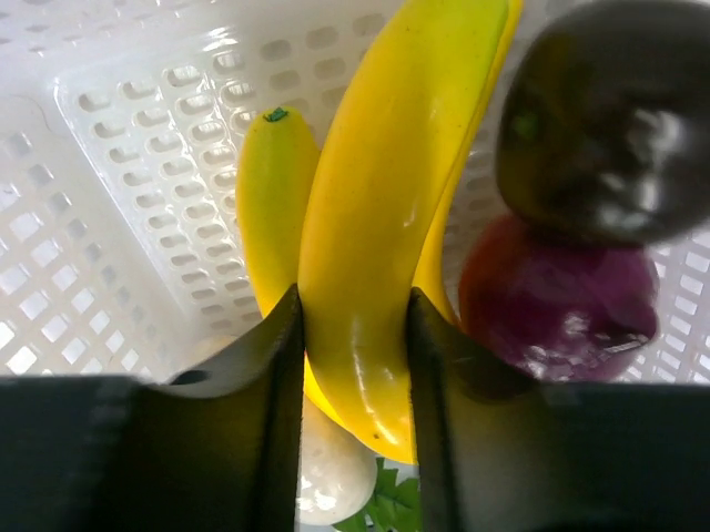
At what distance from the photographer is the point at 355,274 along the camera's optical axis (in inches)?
4.42

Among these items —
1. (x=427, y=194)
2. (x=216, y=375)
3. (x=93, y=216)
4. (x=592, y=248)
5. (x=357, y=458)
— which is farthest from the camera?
(x=357, y=458)

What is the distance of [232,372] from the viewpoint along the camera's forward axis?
0.074m

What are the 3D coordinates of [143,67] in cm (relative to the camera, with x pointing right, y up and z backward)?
(-7.9, 6.9, -15.1)

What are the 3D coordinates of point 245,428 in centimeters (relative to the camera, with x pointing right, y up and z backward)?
(-1.8, -2.5, -6.3)

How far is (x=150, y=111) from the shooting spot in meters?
0.159

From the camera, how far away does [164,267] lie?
19.0 cm

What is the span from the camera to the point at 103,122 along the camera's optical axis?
15.9cm

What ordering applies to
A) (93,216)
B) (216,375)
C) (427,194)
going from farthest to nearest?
(93,216) > (427,194) > (216,375)

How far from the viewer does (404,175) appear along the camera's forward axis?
0.104 m

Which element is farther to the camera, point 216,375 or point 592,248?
point 592,248

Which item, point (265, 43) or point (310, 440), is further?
point (310, 440)

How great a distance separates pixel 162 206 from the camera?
0.584 ft

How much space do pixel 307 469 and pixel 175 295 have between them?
10.3cm

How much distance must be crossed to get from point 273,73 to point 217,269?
0.298 ft

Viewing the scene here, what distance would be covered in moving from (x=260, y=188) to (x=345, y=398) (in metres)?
0.071

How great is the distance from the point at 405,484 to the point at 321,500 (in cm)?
7.8

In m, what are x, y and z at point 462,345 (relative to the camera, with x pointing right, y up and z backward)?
(0.022, -0.019, -0.095)

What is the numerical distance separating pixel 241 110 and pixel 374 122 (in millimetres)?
80

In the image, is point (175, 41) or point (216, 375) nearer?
point (216, 375)

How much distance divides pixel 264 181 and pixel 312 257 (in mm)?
35

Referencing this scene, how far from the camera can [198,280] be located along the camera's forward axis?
198mm

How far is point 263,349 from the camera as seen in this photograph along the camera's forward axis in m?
0.088
